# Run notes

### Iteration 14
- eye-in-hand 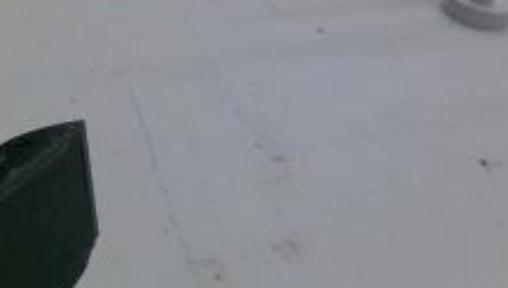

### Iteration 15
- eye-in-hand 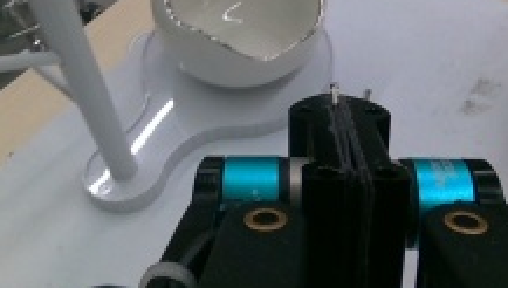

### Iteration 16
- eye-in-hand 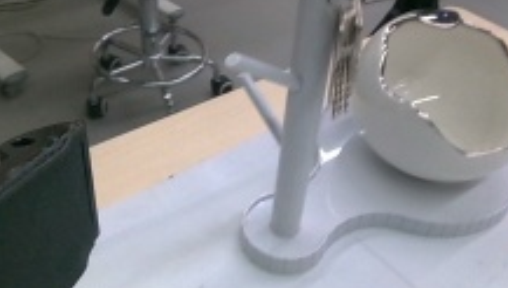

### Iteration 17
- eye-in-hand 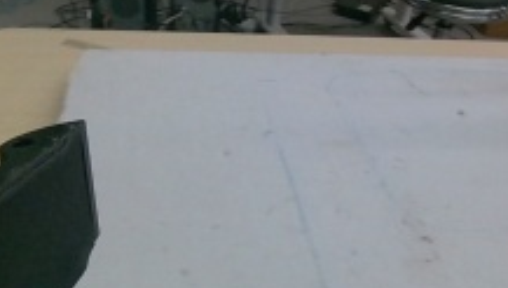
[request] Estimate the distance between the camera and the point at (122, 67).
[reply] approximately 375 millimetres
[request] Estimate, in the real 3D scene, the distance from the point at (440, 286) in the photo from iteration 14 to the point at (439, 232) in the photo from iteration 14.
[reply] approximately 29 millimetres
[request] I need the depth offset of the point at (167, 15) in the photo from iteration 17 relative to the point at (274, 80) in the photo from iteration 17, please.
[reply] approximately 1307 millimetres
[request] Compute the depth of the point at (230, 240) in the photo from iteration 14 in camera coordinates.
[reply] approximately 225 millimetres
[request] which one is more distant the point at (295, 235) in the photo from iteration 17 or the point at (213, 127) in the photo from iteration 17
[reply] the point at (213, 127) in the photo from iteration 17
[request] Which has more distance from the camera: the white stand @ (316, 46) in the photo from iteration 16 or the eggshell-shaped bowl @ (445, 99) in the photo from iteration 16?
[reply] the eggshell-shaped bowl
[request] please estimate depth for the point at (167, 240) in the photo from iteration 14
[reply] approximately 223 millimetres
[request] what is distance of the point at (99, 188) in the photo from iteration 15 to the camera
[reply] approximately 368 millimetres
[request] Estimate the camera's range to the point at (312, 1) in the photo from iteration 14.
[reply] approximately 404 millimetres
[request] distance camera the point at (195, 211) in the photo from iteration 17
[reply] approximately 261 millimetres
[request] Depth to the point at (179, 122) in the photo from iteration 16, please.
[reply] approximately 465 millimetres
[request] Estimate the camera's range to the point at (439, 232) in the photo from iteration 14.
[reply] approximately 236 millimetres
